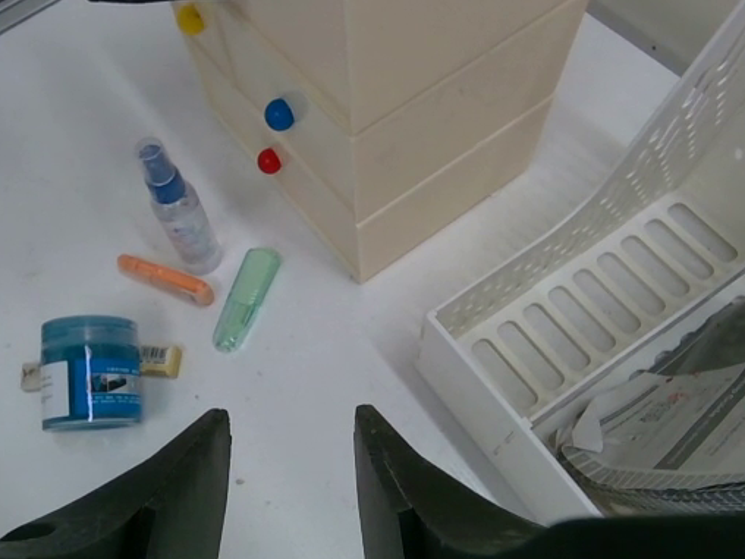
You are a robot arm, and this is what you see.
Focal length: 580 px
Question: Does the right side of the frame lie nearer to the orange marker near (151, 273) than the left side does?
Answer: No.

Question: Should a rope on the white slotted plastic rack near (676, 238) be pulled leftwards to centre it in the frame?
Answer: Yes.

